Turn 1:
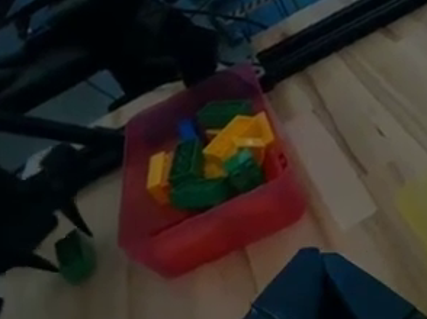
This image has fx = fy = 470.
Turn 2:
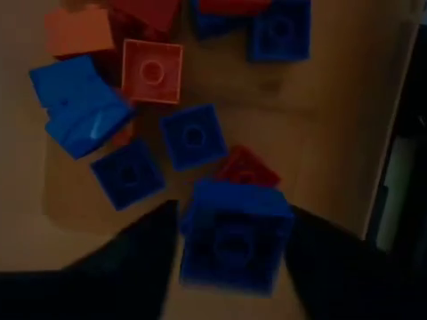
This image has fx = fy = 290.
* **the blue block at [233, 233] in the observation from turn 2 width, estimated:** 0.035 metres
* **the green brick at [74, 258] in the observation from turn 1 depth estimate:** 0.539 metres
